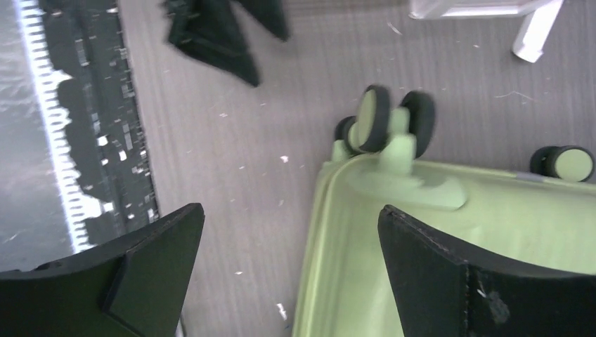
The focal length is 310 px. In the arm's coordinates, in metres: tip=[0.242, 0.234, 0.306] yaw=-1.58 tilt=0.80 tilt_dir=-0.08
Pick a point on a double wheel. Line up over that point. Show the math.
Double wheel: at (363, 129)
Where the gripper would land: (275, 169)
Offset right in the picture ≈ 0.065 m
Offset up in the picture ≈ 0.045 m
Picture right, in the arm's axes = (cos(yaw), sin(yaw)) = (cos(-1.58), sin(-1.58)) = (-0.009, -1.000)
Picture up, in the arm's axes = (-sin(yaw), cos(yaw)) = (1.000, -0.009)
Move = offset right * picture right + offset up * picture up = 0.065 * (-0.009, -1.000) + 0.045 * (1.000, -0.009) = (0.044, -0.065) m
Goal = tip + move = (0.242, 0.234) + (0.044, -0.065) = (0.286, 0.169) m
Distance to move = sqrt(0.044^2 + (-0.065)^2) = 0.078 m
Lined up before moving (within 0.02 m)? 0.078 >= 0.02, so no
